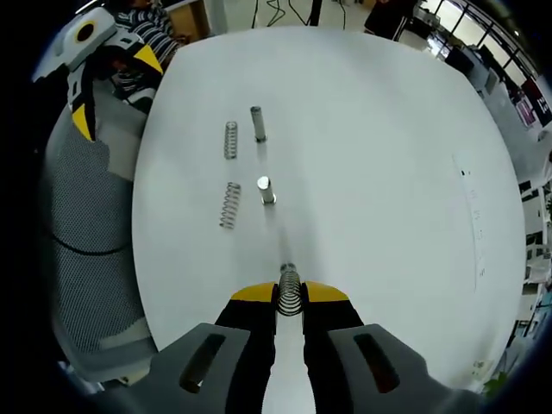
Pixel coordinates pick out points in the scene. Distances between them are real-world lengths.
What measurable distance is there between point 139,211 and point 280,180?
209 mm

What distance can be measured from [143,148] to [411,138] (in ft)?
1.48

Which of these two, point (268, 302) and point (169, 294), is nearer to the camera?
point (268, 302)

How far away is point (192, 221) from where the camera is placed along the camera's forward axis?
20.3 centimetres

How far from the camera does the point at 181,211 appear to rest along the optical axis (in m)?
0.21

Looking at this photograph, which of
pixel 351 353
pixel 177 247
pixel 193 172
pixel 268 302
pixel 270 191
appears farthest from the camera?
pixel 193 172

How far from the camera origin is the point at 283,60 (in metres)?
0.28

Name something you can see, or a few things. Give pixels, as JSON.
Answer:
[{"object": "held spring", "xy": [289, 289]}]

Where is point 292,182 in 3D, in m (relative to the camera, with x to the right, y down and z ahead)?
(0.011, -0.027, 0.215)

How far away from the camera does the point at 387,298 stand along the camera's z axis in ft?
0.59

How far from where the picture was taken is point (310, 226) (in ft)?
0.67

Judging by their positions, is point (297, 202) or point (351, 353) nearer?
point (351, 353)

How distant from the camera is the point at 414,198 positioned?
0.698 ft

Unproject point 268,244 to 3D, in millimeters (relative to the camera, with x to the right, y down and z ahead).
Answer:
(-16, 43, 198)

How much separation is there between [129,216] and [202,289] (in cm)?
17.2

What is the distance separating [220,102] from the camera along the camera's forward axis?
0.812ft

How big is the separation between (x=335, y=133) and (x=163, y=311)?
34.1 centimetres

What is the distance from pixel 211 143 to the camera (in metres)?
0.23
